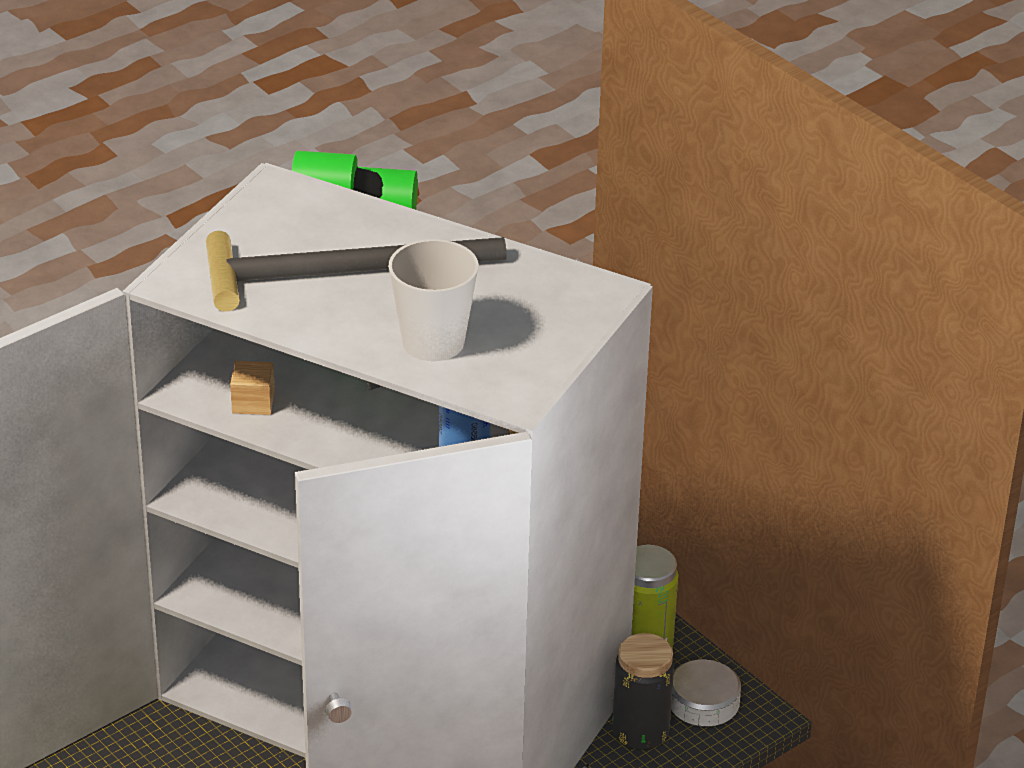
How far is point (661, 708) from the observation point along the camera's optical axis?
3.234m

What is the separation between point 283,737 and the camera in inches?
128.57

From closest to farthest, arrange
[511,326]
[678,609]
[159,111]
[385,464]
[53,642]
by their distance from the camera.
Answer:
[385,464] < [511,326] < [53,642] < [678,609] < [159,111]

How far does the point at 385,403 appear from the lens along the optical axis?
305.4 centimetres

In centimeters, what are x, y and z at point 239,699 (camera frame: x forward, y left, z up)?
(331.4, 32.0, -37.1)

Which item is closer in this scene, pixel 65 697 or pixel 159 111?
pixel 65 697

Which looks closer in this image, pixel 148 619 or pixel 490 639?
pixel 490 639

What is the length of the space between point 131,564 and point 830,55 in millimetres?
2936

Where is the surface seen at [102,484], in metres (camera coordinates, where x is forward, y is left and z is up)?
(3.078, 0.447, -0.110)

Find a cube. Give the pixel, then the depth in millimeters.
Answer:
(252, 387), 3010 millimeters

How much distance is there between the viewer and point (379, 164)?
5.413 metres

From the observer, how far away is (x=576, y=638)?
3.111 metres

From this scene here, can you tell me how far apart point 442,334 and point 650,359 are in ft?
3.295

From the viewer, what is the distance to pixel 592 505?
302.2cm

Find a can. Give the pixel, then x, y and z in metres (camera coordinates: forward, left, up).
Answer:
[705,693], at (3.297, -0.226, -0.362)

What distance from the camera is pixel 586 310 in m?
2.948

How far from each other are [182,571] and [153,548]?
9.3 cm

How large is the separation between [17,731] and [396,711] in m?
0.500

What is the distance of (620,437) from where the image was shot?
303.8 cm
